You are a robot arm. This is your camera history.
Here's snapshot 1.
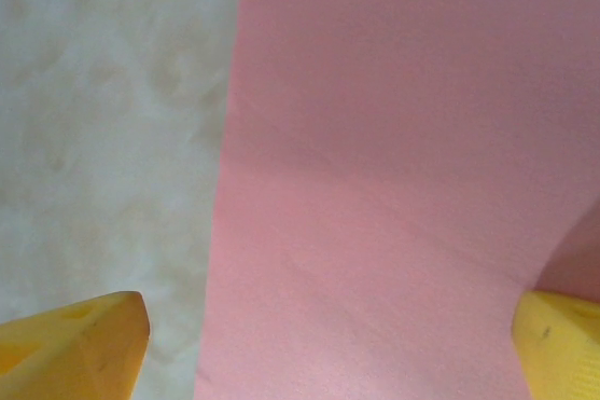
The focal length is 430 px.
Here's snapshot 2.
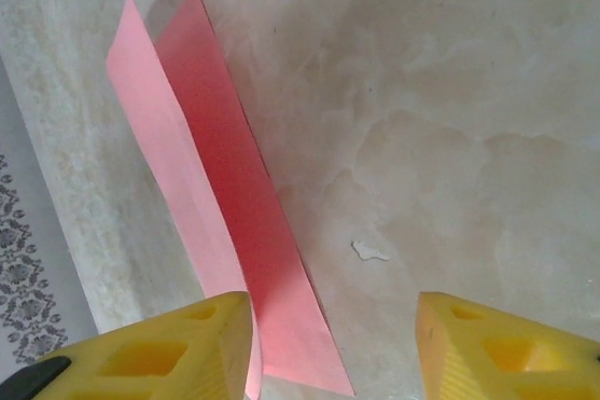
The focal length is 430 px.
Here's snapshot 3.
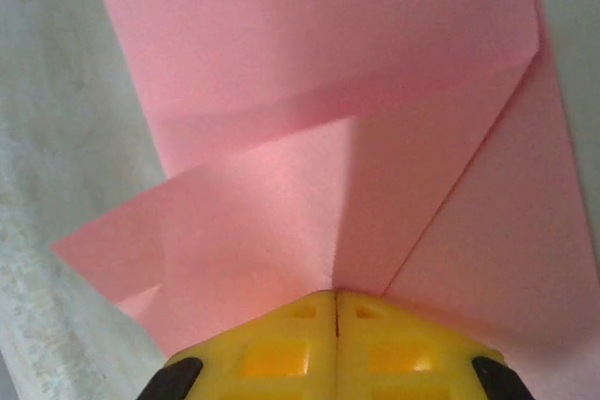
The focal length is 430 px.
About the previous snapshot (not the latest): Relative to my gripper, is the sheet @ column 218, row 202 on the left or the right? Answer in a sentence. To center on the sheet @ column 218, row 202, the arm must translate left.
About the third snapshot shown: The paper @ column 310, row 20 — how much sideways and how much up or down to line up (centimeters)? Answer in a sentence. The lateral and vertical move bringing the gripper in line with the paper @ column 310, row 20 is 0.5 cm to the left and 6.0 cm up.
